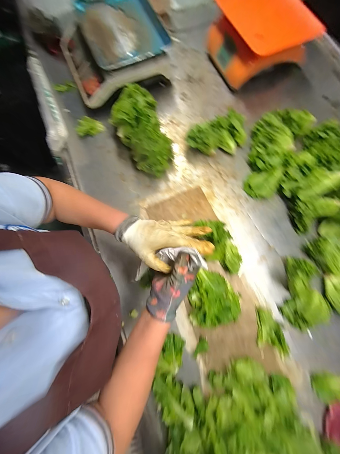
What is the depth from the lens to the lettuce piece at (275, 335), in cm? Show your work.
Opposite edges: (262, 307), (281, 357)
Real size across the line of sight ≈ 13.9 cm
Apparent size = √((281 − 262)² + (357 − 307)²) = 53 px
Focal length ≈ 160 px
Distance = focal length × real size / apparent size = 160 × 13.9 / 53 = 42.0 cm
